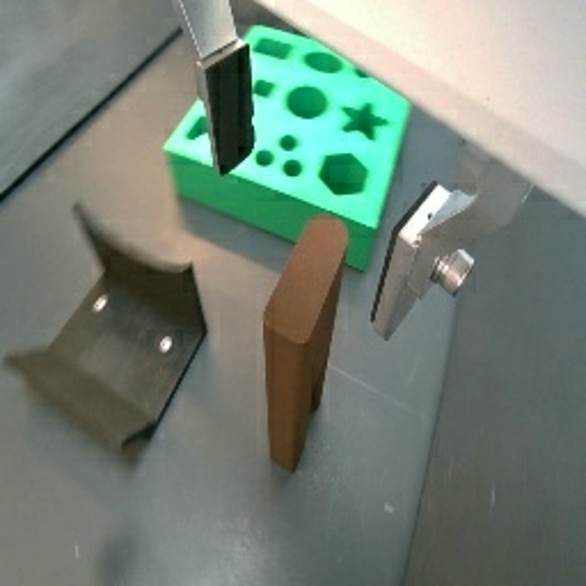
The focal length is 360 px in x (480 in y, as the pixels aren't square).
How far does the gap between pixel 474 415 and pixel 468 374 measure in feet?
0.104

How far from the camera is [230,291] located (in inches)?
14.05

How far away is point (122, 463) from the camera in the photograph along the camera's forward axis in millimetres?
282

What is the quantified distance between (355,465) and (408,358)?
0.302 feet

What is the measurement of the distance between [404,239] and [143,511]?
9.82 inches

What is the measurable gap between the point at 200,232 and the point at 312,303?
25.5 centimetres

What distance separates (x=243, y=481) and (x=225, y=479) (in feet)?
0.047

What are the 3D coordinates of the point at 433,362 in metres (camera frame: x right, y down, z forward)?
(0.135, 0.048, 0.325)

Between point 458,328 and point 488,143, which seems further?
point 458,328

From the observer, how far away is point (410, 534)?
0.858 ft

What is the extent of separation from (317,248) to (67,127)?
0.431m

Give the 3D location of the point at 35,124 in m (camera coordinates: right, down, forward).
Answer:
(-0.309, -0.156, 0.436)

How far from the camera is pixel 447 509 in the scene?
24.6 centimetres

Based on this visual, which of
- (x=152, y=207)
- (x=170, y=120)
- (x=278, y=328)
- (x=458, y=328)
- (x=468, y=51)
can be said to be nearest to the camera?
(x=468, y=51)

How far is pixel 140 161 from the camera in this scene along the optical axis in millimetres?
445

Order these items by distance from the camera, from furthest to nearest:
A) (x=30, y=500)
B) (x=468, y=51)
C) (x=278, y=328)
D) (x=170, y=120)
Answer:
1. (x=170, y=120)
2. (x=30, y=500)
3. (x=278, y=328)
4. (x=468, y=51)

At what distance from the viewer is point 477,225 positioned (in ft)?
0.316

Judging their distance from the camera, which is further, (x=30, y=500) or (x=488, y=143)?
(x=30, y=500)

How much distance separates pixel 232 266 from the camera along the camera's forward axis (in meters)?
0.372

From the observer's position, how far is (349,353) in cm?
32.8

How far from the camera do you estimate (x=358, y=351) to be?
1.080 feet

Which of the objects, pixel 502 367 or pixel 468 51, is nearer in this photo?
pixel 468 51

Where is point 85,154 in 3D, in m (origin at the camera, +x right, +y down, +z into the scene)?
(-0.254, -0.132, 0.450)
